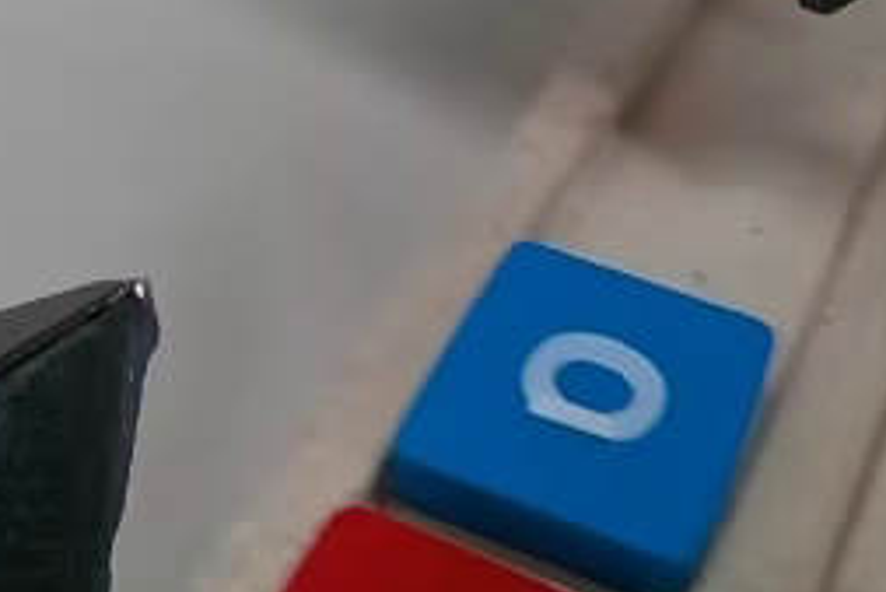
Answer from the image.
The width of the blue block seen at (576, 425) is 2.9 cm.
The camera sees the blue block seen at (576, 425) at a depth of 12.4 cm.
